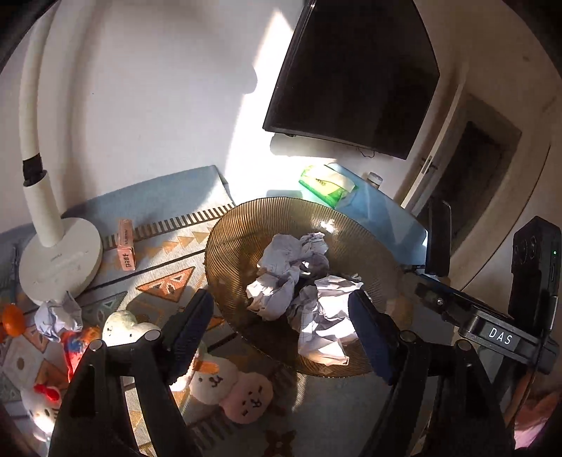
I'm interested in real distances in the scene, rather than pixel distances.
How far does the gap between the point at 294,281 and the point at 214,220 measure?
190mm

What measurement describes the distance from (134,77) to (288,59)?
0.760 ft

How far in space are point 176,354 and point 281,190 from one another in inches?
19.58

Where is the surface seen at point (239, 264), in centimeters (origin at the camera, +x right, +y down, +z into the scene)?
(-5.2, 4.1, 28.5)

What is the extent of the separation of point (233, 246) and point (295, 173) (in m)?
0.396

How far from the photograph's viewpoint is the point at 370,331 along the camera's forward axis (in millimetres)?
81

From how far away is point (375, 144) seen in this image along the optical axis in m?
0.598

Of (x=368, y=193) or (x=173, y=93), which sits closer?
(x=173, y=93)

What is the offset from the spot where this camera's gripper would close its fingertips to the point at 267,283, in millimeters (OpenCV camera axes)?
(-11, 19, 101)

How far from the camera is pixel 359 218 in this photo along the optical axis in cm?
55.2

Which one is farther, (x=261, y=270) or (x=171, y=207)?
(x=171, y=207)

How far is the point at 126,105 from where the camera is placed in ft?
0.719

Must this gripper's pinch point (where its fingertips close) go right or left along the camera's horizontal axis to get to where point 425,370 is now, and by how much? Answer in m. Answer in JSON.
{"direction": "right", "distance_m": 0.050}

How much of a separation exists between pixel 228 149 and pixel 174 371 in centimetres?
42.2

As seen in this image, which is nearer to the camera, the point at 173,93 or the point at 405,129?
the point at 173,93

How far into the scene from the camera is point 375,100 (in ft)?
1.439

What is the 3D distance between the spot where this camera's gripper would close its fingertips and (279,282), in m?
0.111

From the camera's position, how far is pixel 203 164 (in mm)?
396

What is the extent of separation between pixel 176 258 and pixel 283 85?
0.300 m

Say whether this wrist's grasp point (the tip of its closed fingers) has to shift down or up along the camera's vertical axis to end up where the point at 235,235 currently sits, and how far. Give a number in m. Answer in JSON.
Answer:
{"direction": "up", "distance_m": 0.034}

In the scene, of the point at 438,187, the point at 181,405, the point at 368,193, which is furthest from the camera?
the point at 438,187

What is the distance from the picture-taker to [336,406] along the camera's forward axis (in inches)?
7.06

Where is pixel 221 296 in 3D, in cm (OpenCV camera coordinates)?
(-5.8, 6.3, 20.8)

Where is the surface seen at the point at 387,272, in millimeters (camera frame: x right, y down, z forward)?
(165, 57, 293)

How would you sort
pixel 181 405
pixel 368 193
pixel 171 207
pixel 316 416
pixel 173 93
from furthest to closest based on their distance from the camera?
pixel 368 193 → pixel 171 207 → pixel 173 93 → pixel 316 416 → pixel 181 405

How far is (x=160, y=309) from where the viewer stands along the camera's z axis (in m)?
0.212

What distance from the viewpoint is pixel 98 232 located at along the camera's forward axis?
0.231m
